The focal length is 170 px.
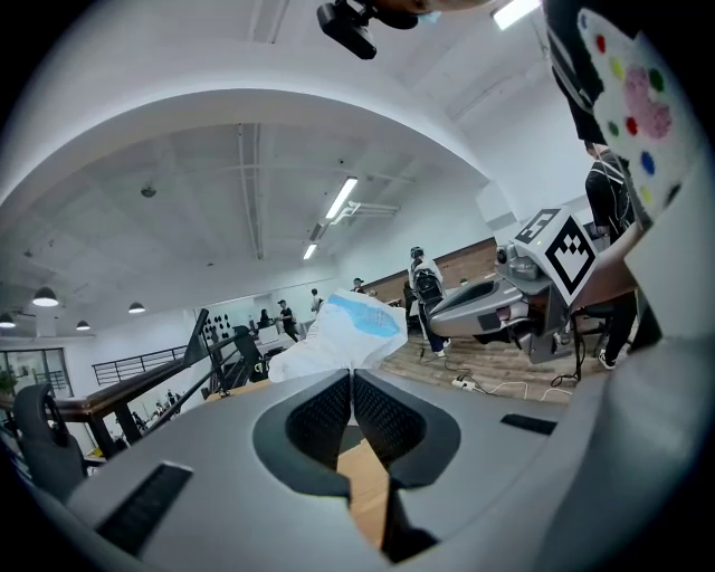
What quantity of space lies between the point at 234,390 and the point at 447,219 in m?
3.817

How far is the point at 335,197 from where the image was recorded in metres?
2.849

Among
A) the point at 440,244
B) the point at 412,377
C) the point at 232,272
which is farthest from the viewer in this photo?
the point at 232,272

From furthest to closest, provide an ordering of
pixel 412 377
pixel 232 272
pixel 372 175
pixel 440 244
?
pixel 232 272
pixel 440 244
pixel 372 175
pixel 412 377

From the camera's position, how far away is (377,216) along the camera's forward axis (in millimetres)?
3801

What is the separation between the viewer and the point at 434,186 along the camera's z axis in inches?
114.43

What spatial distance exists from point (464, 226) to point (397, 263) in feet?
6.235

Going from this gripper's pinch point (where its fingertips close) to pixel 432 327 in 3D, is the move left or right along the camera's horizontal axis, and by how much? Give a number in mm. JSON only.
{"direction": "right", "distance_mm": 79}

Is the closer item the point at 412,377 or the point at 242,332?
the point at 412,377

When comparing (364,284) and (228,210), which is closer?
(228,210)

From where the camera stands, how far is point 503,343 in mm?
1838

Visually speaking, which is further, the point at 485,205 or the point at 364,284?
the point at 364,284

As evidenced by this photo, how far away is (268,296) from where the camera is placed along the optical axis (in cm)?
549.0

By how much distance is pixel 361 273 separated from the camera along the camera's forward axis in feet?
18.524

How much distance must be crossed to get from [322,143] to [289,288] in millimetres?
4630

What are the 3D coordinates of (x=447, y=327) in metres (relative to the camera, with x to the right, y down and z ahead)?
(0.099, 0.044, 0.168)

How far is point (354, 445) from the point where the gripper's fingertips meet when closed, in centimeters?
42.6

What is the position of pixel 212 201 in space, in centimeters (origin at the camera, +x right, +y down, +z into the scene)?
(-276.7, -166.6, 248.1)

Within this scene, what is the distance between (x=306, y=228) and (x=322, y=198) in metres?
1.407

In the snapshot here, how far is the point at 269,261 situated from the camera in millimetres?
5564

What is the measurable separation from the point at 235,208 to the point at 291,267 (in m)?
3.060

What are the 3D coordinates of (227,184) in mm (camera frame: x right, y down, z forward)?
(-2272, -1818, 2289)

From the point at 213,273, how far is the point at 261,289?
176.5 cm

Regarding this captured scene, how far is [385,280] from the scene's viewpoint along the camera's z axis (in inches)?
192.13

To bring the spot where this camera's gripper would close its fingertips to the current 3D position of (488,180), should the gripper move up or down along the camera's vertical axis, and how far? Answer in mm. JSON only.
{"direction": "up", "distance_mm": 1615}

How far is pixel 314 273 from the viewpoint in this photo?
6.172m

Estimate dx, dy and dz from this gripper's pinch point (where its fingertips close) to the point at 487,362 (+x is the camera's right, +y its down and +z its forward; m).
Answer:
(1.557, 0.841, 1.510)
